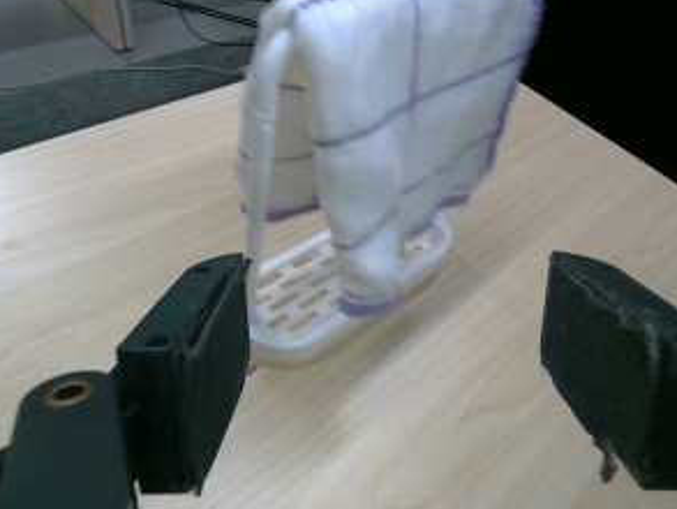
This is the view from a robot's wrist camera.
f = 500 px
Of point (x=167, y=422) and the cloth at (x=400, y=112), which has the smaller depth?
a) point (x=167, y=422)
b) the cloth at (x=400, y=112)
Answer: a) point (x=167, y=422)
Who's closer to the camera, point (x=142, y=366) or point (x=100, y=135)?
a) point (x=100, y=135)
b) point (x=142, y=366)
Answer: b) point (x=142, y=366)
how much further back is point (x=51, y=15) compared to point (x=631, y=364)
a) 652 millimetres
b) 429 millimetres
c) 1506 millimetres
d) 991 millimetres
Answer: c) 1506 millimetres
distance camera point (x=63, y=72)
a) 450 millimetres
b) 1403 millimetres
c) 795 millimetres
Answer: b) 1403 millimetres
what depth is point (x=241, y=315) at
a) 291 millimetres
b) 162 millimetres
c) 91 millimetres
d) 51 millimetres
Answer: c) 91 millimetres
